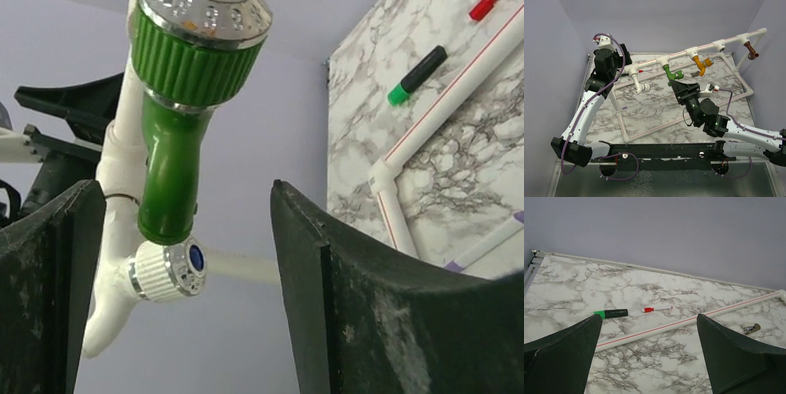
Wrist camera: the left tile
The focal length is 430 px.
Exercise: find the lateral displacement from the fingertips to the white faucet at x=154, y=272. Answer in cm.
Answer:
Left 2.0 centimetres
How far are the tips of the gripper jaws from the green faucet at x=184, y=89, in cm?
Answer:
4.4 centimetres
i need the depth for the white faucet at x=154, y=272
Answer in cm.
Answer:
23.1 centimetres
